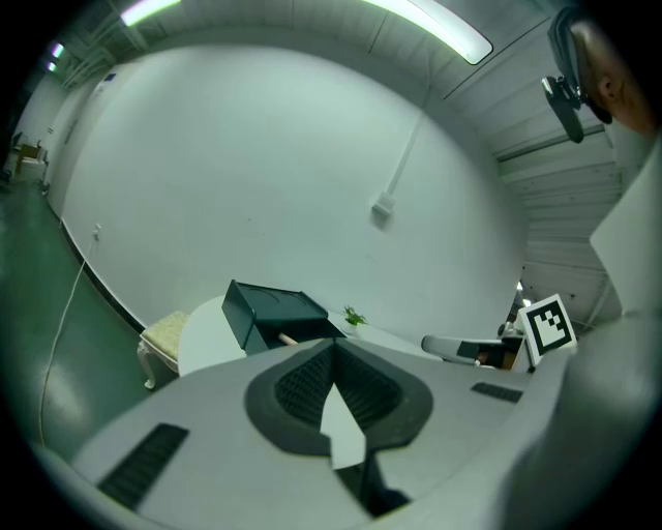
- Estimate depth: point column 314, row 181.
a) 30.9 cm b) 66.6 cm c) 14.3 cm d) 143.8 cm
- b
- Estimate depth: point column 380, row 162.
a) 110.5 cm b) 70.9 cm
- b
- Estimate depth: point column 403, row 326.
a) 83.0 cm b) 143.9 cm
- a
